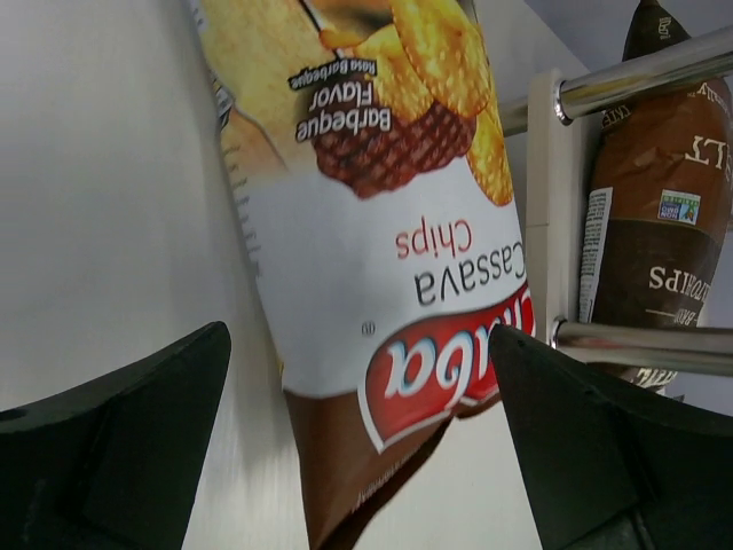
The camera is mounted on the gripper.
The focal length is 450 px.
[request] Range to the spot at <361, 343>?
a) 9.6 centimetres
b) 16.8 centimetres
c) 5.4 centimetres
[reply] b) 16.8 centimetres
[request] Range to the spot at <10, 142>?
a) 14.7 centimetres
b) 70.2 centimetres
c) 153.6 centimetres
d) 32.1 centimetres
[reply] a) 14.7 centimetres
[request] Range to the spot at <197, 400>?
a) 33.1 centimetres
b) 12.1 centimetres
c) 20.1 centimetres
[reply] b) 12.1 centimetres
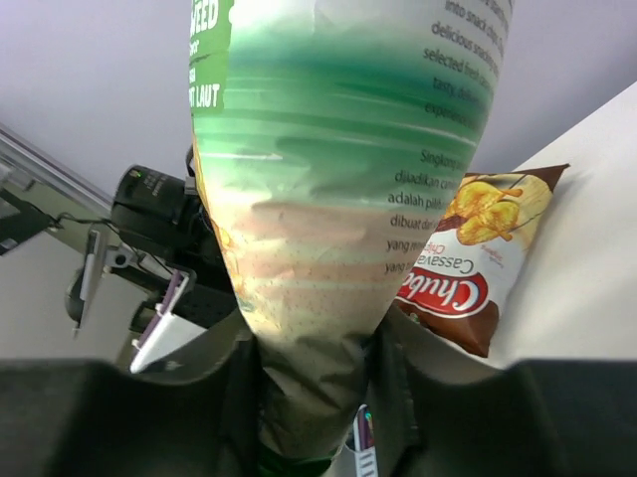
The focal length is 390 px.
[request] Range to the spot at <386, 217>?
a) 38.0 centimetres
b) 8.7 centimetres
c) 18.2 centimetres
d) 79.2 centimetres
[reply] b) 8.7 centimetres
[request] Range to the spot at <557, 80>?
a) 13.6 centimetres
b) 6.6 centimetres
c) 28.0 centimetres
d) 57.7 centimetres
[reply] d) 57.7 centimetres
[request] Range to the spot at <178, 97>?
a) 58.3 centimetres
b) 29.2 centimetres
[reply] a) 58.3 centimetres
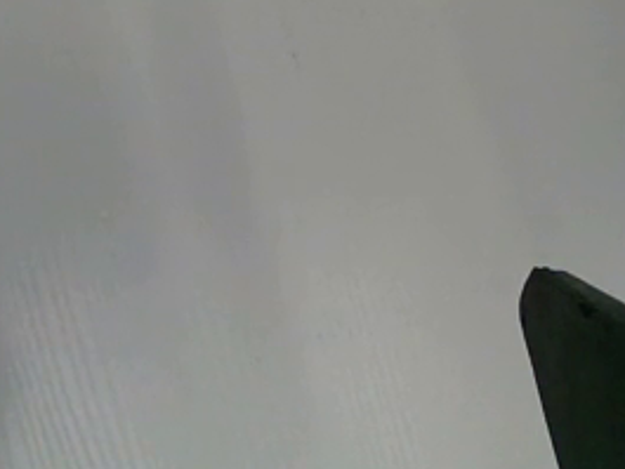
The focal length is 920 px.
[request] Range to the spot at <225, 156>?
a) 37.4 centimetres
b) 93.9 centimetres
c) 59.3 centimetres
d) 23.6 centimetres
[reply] a) 37.4 centimetres
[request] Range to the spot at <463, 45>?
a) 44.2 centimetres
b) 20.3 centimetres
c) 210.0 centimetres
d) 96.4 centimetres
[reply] a) 44.2 centimetres
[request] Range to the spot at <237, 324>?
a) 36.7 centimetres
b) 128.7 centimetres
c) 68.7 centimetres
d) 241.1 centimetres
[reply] a) 36.7 centimetres
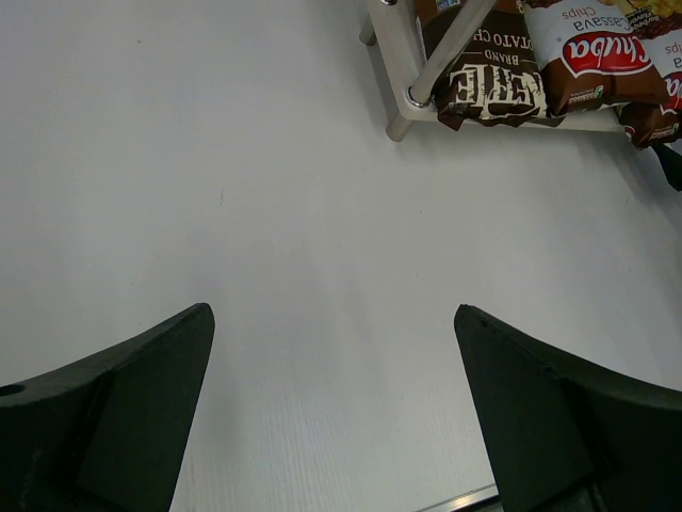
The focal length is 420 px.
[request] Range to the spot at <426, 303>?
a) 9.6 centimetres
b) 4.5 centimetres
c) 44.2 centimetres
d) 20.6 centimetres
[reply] c) 44.2 centimetres
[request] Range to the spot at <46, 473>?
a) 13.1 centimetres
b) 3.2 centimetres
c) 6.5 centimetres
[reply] c) 6.5 centimetres
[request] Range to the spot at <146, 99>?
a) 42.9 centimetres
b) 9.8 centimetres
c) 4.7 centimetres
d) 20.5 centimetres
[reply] a) 42.9 centimetres
